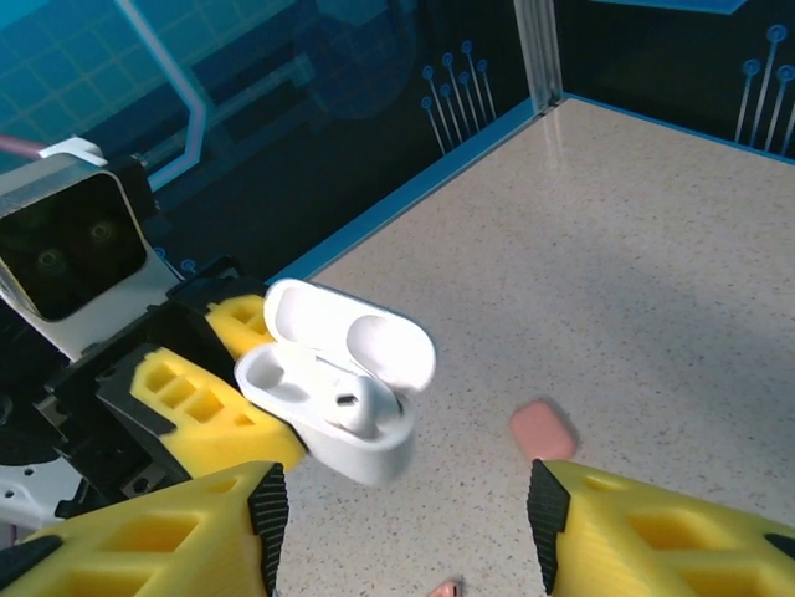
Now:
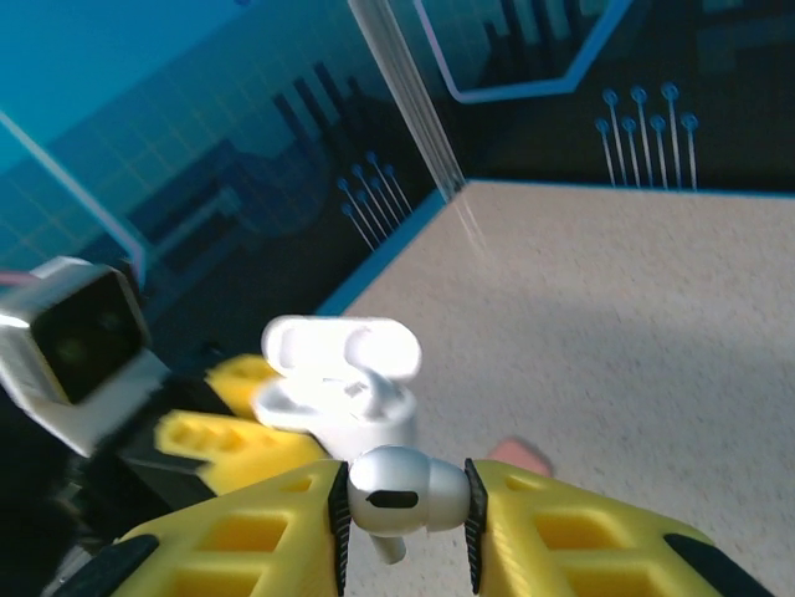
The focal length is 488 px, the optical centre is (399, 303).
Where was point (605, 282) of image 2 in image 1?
[691, 258]
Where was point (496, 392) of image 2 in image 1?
[539, 346]
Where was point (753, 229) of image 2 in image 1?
out of view
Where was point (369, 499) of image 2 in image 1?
moved
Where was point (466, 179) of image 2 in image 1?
[565, 94]
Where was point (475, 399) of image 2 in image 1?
[515, 347]
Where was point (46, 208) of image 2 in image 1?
[109, 43]
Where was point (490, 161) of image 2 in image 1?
[598, 78]
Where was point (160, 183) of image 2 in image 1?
[232, 36]
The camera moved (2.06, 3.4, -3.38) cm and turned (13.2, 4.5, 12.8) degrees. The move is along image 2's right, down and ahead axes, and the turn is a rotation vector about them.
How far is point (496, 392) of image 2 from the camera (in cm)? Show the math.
Match in image 1: (539, 346)
Lens distortion: small
Without the rotation = (539, 346) rotated by (-13.2, -4.5, -12.8) degrees = (522, 431)
Disparity in y = 431 - 392 = 39 px
Pixels from centre = 431 - 303 = 128 px
Depth = (focal length * move down - pixels from centre * move ahead) / disparity = (488 * 3.4 - 128 * (-3.38)) / 39 = (1659.2 - (-432.64)) / 39 = 2091.84 / 39 = 53.6 cm
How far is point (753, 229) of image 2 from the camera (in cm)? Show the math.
Match in image 1: out of view, so can't triangulate
Estimated depth ~ 52.8 cm
